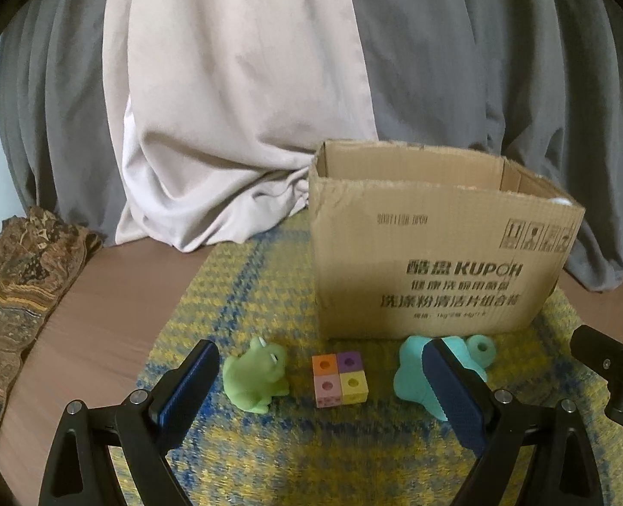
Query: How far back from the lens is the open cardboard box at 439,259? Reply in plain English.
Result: 172 mm.
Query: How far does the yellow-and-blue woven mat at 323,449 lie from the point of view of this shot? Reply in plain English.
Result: I'd say 151 mm.
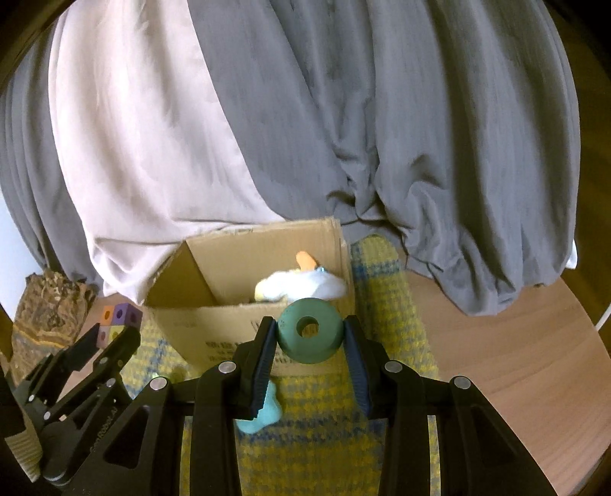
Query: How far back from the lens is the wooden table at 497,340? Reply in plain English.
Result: 266 mm.
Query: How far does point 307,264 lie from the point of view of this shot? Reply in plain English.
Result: I'd say 315 mm.
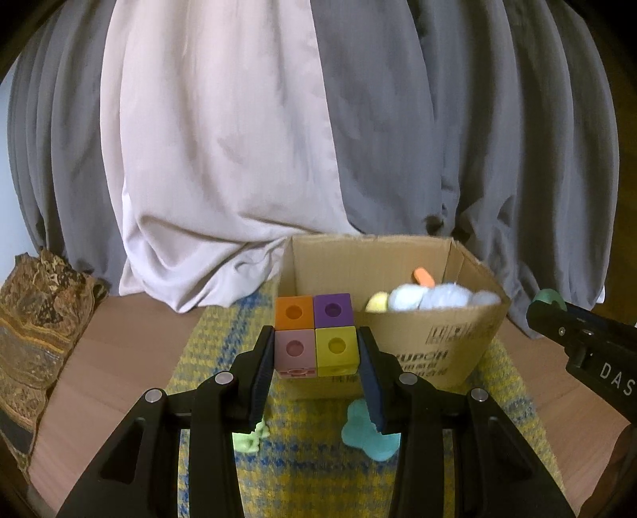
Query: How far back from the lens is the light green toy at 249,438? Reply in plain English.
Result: 208 mm.
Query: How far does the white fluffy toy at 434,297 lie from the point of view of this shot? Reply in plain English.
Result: I'd say 259 mm.
